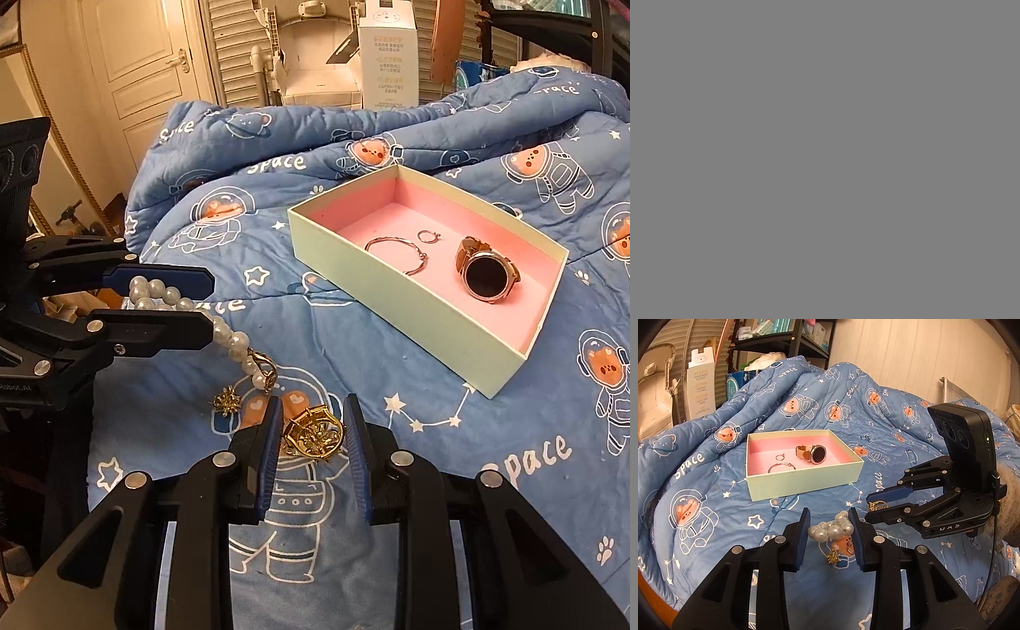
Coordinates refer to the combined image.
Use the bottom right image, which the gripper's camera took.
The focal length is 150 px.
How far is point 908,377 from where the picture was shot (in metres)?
1.035

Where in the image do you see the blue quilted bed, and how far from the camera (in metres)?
(709,467), 0.214 metres

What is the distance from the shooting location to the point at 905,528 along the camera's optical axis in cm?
20.7

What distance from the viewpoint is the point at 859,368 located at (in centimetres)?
111.7

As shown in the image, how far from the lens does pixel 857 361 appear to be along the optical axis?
1.081 metres

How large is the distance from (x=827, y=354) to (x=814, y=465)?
128.7cm

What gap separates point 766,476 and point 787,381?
1.130 feet

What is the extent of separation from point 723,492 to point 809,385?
37.6 centimetres

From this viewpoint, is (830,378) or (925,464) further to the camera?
(830,378)

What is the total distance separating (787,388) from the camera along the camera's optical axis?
385 millimetres

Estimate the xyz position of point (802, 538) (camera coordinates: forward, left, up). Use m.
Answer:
(0.089, 0.017, -0.043)

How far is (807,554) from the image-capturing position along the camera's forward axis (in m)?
0.154

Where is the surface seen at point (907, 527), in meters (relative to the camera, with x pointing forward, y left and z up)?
(0.208, -0.133, -0.090)

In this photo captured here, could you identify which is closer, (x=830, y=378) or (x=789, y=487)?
(x=789, y=487)

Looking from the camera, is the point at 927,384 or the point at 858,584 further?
the point at 927,384

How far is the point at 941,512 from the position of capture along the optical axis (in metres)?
0.102

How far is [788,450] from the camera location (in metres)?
0.336

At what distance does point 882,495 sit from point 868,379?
509 millimetres
